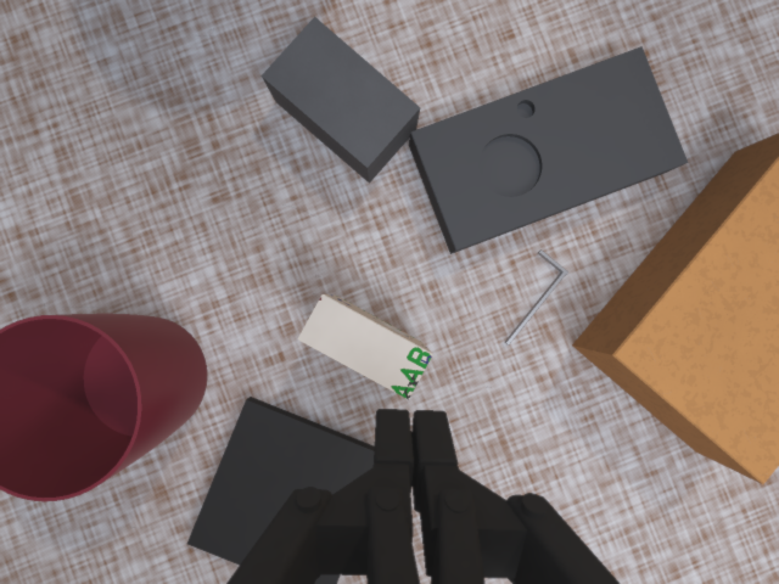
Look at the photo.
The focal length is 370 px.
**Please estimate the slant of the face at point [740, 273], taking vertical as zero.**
90°

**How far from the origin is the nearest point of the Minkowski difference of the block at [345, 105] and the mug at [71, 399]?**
5.7 inches

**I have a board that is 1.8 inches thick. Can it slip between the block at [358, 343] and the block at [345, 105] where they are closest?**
yes

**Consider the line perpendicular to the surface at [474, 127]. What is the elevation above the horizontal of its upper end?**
90°

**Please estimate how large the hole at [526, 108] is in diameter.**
0.4 inches

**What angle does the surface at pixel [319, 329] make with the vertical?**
90°

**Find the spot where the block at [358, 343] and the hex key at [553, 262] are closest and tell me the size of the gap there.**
2.1 inches

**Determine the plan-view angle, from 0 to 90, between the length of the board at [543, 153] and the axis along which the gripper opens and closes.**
23°

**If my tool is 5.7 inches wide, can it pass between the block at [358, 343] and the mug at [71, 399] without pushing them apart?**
no

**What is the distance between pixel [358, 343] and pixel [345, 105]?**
5.3 inches

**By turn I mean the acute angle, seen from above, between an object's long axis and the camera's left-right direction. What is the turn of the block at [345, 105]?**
41°

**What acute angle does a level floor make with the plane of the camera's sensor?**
2°

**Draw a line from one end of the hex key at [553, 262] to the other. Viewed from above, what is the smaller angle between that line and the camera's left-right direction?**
51°

